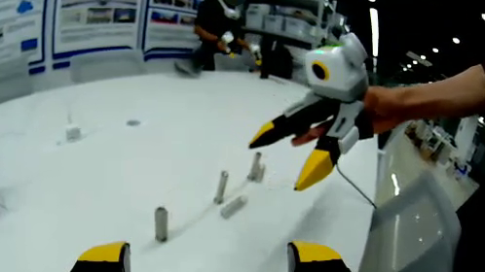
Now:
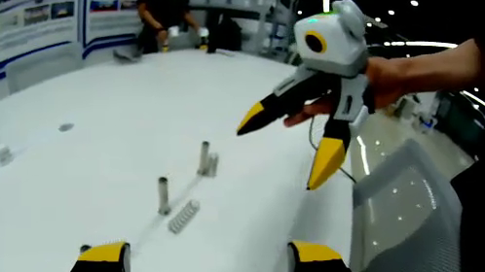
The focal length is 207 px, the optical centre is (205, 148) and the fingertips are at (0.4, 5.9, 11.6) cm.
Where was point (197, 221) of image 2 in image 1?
[243, 214]
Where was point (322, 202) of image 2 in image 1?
[345, 219]
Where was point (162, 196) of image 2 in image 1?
[220, 188]
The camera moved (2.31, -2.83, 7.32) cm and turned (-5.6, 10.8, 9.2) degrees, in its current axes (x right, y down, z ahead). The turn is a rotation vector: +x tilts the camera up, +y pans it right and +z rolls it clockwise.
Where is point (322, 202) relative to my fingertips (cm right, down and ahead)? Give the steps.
Match in image 1: (345, 219)
Lens distortion: too large to triangulate
Estimated depth ≈ 29.4 cm
Right of the camera ≈ 19.3 cm
Down from the camera ≈ 8.9 cm
From the fingertips = (right, down, depth) - fingertips = (19.3, 8.9, 29.4) - (0.4, 5.9, 11.6) = (18.9, 3.0, 17.8) cm
Between the fingers? no
